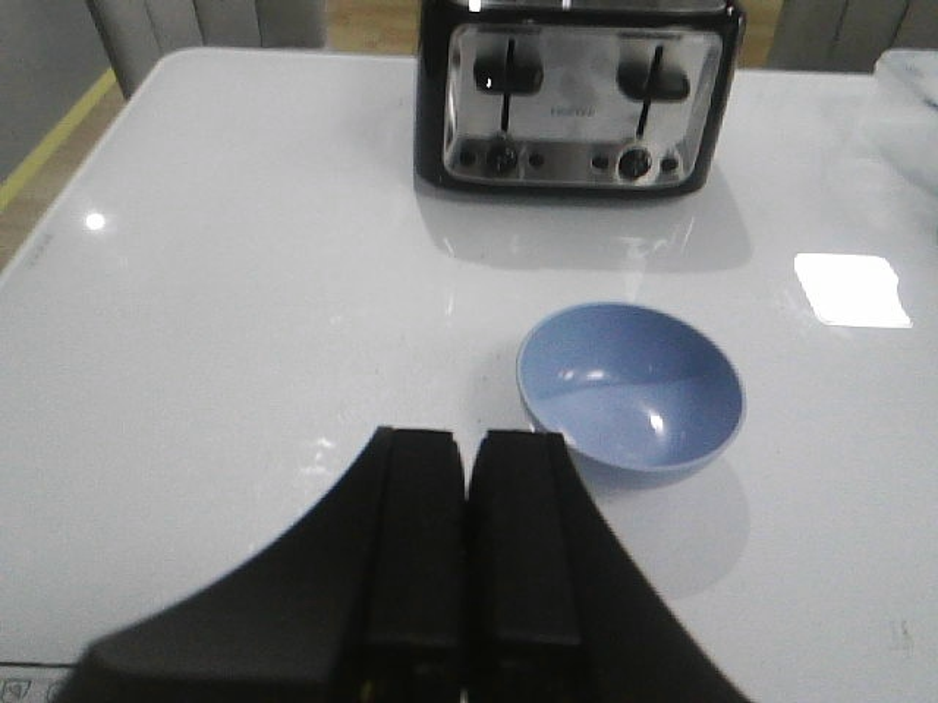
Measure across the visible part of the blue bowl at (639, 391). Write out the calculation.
Real span ≈ 13.2 cm
Opposite edges: (517, 370), (742, 404)
Span in pixels = sqrt((742 - 517)^2 + (404 - 370)^2) = 228 px
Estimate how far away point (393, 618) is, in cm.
7.4
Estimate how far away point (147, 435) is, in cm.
45.1
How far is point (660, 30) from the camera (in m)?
0.544
